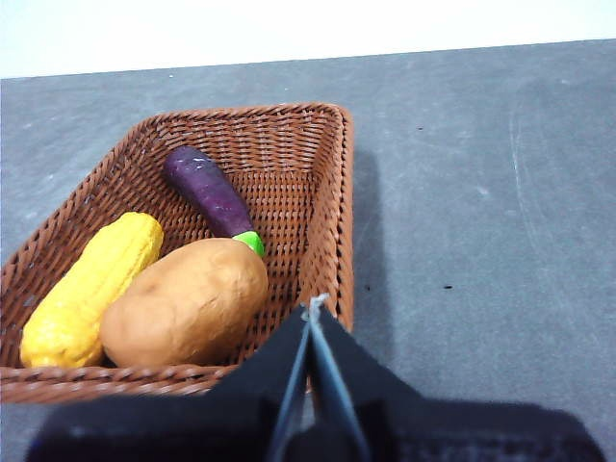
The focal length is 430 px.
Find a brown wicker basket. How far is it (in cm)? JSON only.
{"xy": [285, 154], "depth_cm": 39.8}
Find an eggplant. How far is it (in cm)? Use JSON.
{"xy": [191, 172], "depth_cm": 33.3}
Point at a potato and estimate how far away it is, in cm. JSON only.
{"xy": [187, 310], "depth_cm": 20.4}
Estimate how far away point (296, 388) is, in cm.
9.5
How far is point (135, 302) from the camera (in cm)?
20.6
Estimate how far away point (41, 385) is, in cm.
17.6
